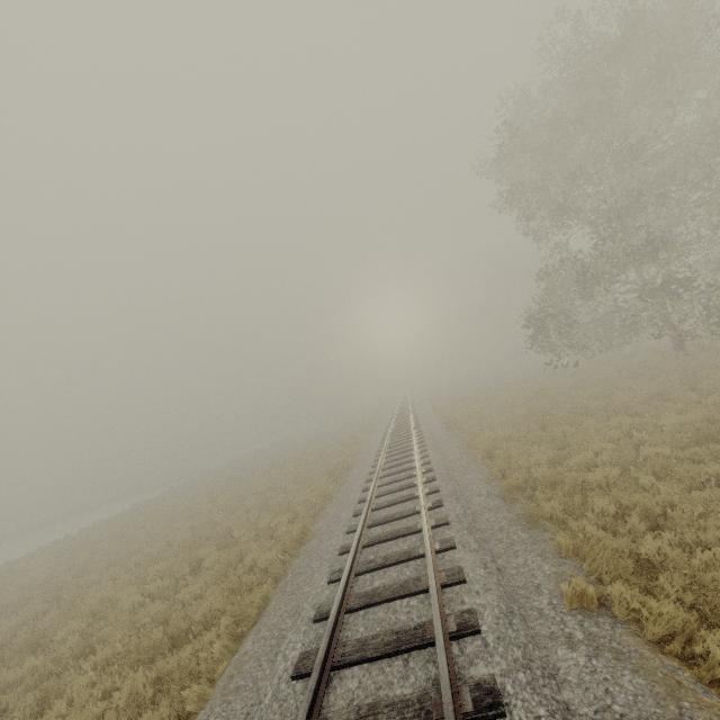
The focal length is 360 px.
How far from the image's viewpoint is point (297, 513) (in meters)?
14.0

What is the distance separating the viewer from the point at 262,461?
34.9 m

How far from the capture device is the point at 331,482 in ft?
52.9

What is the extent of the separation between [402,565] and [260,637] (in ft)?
8.77

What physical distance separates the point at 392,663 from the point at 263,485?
773 inches

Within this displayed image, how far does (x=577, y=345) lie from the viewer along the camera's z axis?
63.0 ft

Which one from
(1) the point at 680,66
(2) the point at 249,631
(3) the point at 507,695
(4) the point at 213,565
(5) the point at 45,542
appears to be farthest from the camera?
(5) the point at 45,542

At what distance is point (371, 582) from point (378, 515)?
3.13 metres

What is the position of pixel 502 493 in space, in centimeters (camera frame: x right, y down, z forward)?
(324, 303, 819)

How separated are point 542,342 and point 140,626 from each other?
19.7 meters

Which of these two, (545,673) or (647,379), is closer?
(545,673)

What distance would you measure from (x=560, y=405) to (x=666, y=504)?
404 inches

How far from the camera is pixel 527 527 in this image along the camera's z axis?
6.85 m

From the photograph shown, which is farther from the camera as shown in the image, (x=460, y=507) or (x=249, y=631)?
(x=460, y=507)

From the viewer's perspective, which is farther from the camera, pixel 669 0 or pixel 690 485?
pixel 669 0

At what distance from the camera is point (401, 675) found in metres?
4.13

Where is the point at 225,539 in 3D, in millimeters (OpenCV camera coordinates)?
(-4761, 6355, 12750)

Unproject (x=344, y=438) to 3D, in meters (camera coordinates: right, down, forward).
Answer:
(-1.30, 6.67, 30.72)

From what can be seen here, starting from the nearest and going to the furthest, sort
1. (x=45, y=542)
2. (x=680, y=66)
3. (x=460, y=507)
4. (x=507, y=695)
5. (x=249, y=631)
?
(x=507, y=695) → (x=249, y=631) → (x=460, y=507) → (x=680, y=66) → (x=45, y=542)

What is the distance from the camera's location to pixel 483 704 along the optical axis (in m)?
3.41
